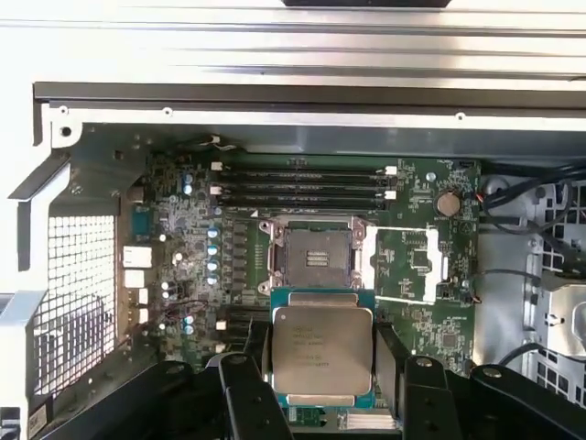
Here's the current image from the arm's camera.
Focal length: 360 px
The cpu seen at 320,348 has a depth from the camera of 15 cm.
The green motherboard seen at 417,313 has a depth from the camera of 32 cm.
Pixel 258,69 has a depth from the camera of 18 cm.
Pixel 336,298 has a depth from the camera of 16 cm.
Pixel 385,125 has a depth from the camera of 17 cm.
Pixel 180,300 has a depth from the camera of 32 cm.
